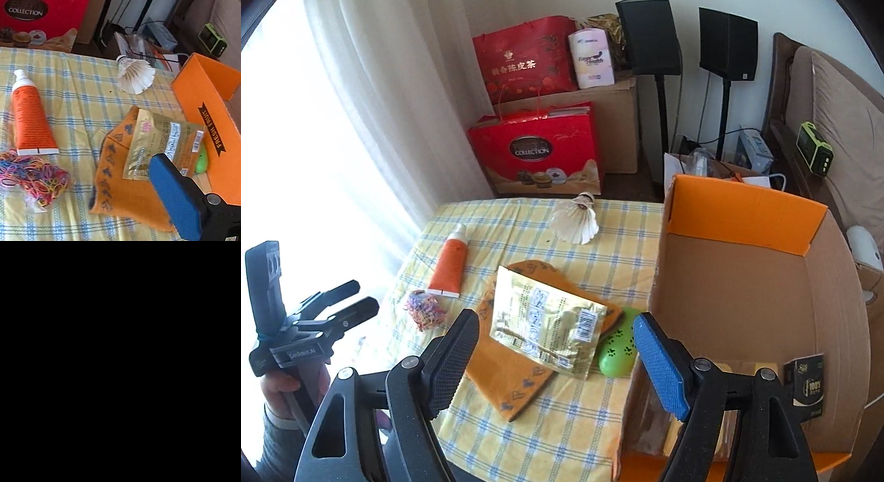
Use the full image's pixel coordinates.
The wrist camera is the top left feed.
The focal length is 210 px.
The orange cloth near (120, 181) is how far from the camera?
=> about 248mm
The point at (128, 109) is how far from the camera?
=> about 342mm
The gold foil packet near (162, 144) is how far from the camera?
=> about 266mm
